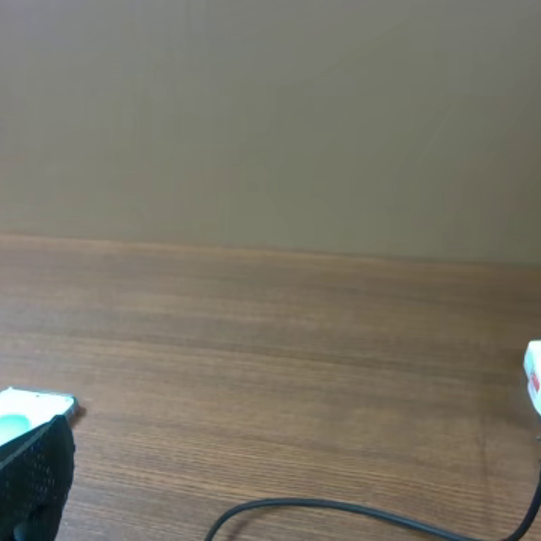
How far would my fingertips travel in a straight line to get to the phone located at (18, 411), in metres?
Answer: 0.349 m
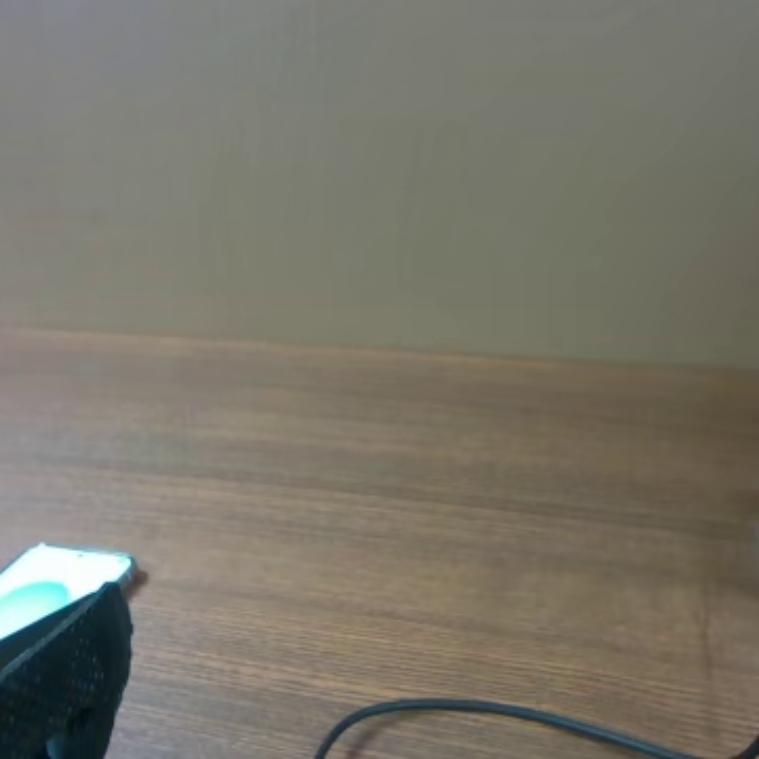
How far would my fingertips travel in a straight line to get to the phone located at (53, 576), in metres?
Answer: 0.349 m
